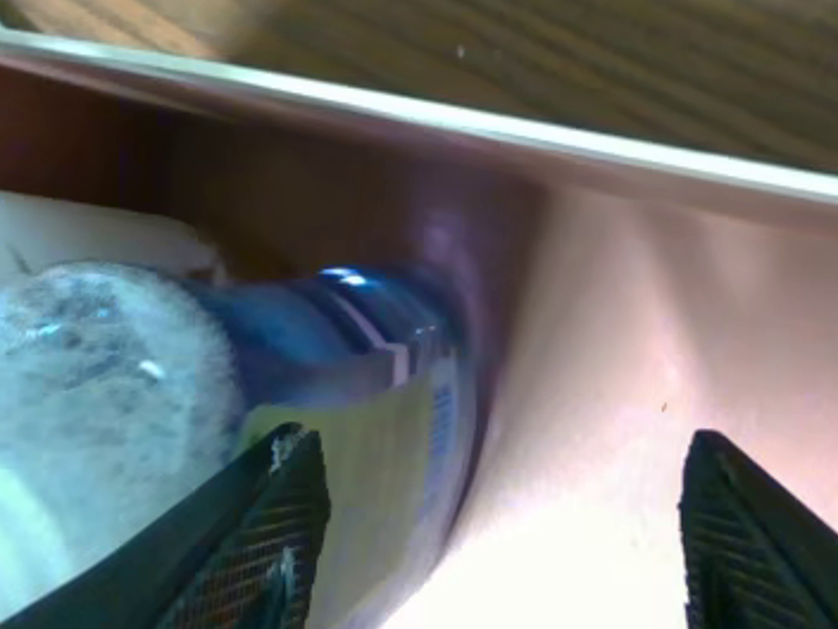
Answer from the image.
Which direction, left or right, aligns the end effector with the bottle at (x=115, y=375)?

left

